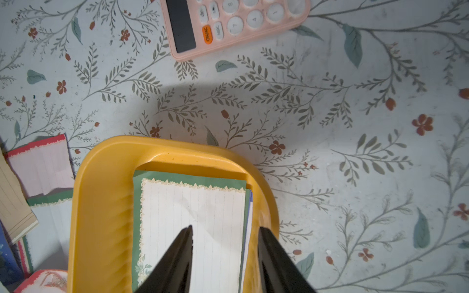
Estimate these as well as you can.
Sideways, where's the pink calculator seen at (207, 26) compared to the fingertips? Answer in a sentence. In the left-right direction, the pink calculator seen at (207, 26) is displaced from the claw by 2.1 centimetres left.
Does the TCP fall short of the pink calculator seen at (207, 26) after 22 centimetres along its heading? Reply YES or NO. NO
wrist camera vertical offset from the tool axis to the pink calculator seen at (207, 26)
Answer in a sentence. The up/down move of the end effector in its own frame that lines it up with the pink calculator seen at (207, 26) is 11.2 centimetres up.
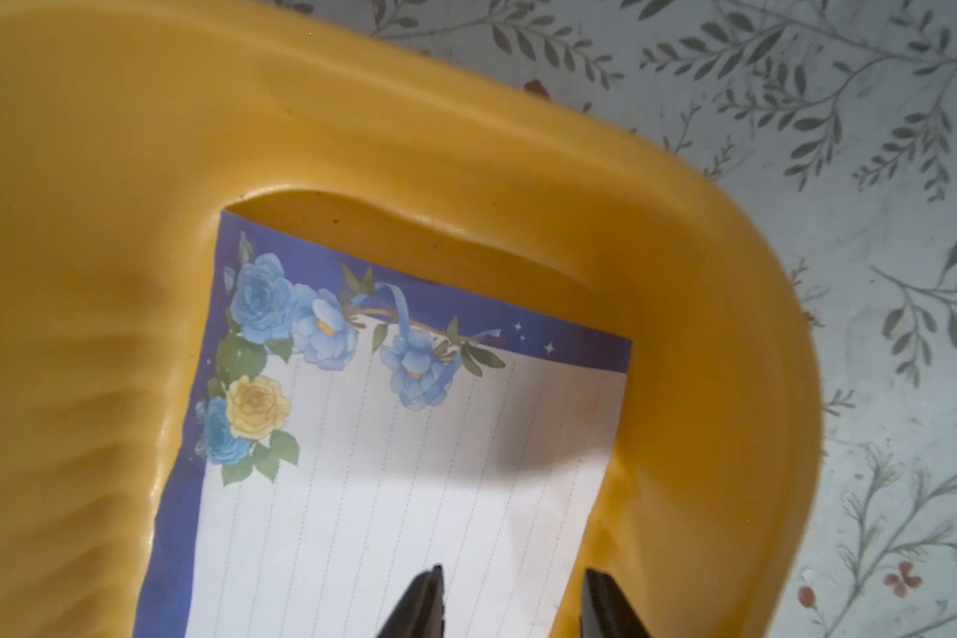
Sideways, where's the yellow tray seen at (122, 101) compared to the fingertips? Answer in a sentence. In the left-right direction, the yellow tray seen at (122, 101) is displaced from the claw by 7.9 centimetres left.
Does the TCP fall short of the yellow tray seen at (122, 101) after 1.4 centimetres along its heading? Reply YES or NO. YES
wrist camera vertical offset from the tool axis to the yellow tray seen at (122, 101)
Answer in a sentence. The up/down move of the end effector in its own frame that lines it up with the yellow tray seen at (122, 101) is 9.0 centimetres up.
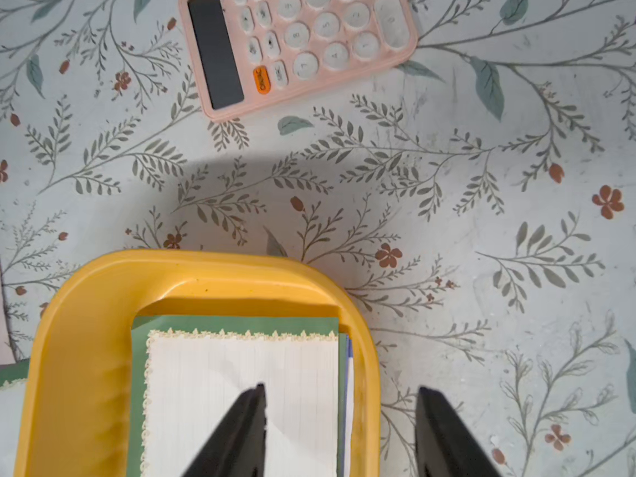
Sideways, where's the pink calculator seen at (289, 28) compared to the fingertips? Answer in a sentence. In the left-right direction, the pink calculator seen at (289, 28) is displaced from the claw by 3.8 centimetres left.
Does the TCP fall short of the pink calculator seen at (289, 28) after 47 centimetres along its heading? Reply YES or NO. NO
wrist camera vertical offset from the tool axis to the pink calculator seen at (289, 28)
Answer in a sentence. The up/down move of the end effector in its own frame that lines it up with the pink calculator seen at (289, 28) is 7.3 centimetres up.
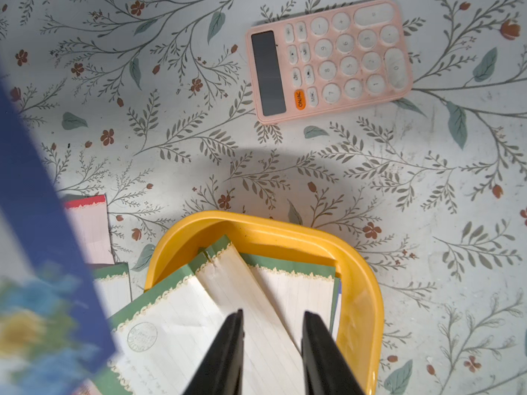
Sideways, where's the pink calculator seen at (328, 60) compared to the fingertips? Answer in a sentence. In the left-right direction, the pink calculator seen at (328, 60) is displaced from the claw by 4.4 centimetres right.
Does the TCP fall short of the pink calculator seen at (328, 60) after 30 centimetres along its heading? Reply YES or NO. NO
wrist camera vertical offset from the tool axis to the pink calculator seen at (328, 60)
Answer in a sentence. The up/down move of the end effector in its own frame that lines it up with the pink calculator seen at (328, 60) is 7.9 centimetres up.
